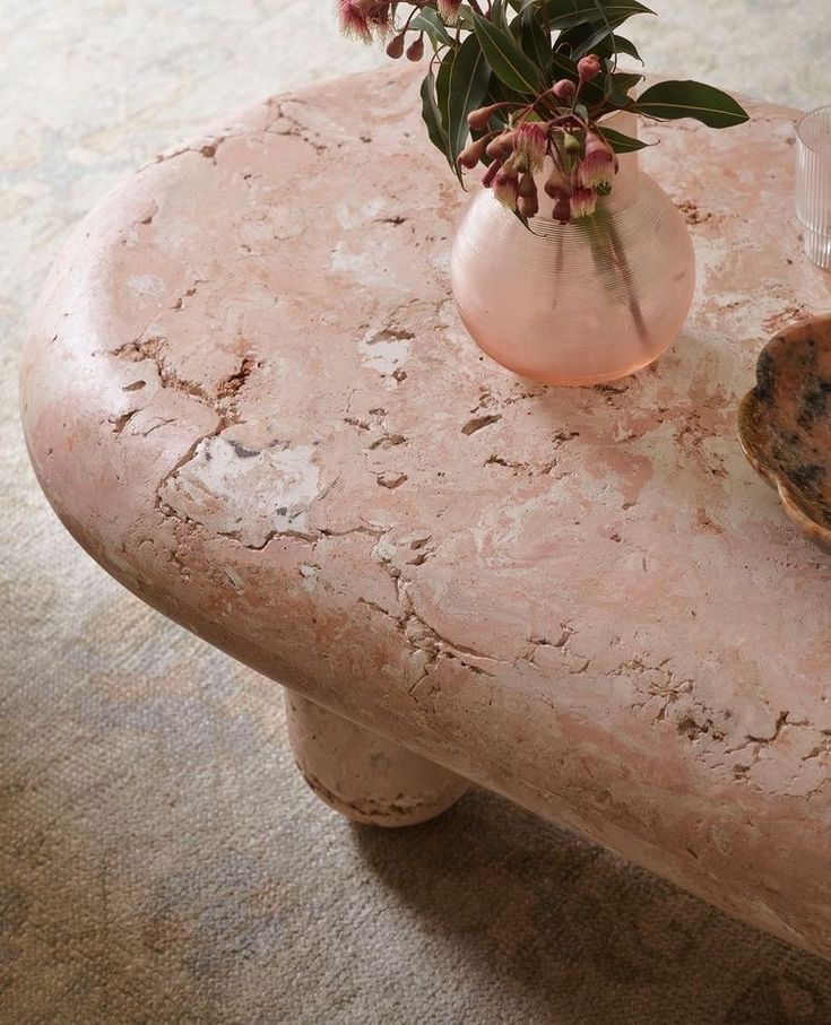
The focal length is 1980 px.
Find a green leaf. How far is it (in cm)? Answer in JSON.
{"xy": [464, 93], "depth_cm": 141.1}
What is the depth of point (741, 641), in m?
1.380
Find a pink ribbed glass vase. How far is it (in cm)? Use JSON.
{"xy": [576, 281], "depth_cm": 147.9}
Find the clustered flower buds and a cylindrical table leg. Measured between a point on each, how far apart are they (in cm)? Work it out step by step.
Clustered flower buds: at (540, 149), depth ~ 132.8 cm
Cylindrical table leg: at (365, 770), depth ~ 175.4 cm
Difference across the image ~ 48.9 cm
Depth difference = 175.4 - 132.8 = 42.6 cm
Distance = sqrt(difference across the image**2 + depth difference**2) = sqrt(48.9**2 + 42.6**2) = 64.9 cm
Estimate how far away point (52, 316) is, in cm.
169.4
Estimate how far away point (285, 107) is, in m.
1.864
